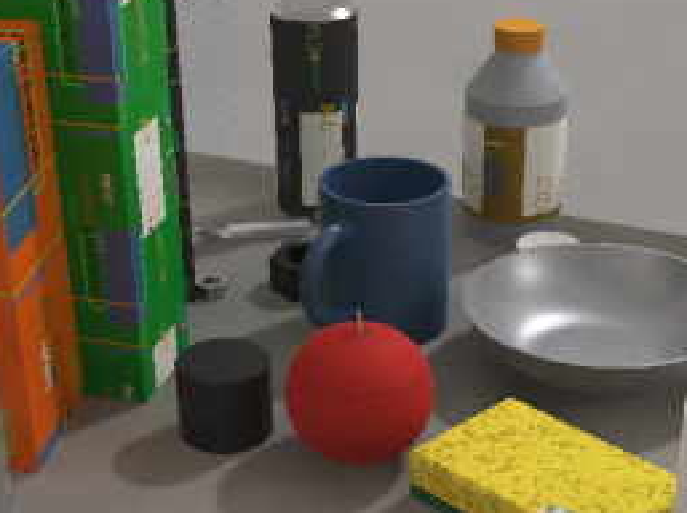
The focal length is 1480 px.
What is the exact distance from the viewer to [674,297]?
2.626ft

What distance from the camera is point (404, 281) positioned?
77.6 cm

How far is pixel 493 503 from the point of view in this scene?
0.62m

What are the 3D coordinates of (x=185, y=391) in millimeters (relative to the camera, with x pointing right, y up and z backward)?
(-74, -63, -692)

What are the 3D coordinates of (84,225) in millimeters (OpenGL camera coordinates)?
(-123, 14, -710)

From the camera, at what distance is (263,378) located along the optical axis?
694 mm

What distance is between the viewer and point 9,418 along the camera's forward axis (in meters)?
0.68

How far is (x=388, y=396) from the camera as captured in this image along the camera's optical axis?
2.148 ft

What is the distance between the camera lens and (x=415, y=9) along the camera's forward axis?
1282 mm

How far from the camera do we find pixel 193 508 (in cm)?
65.8
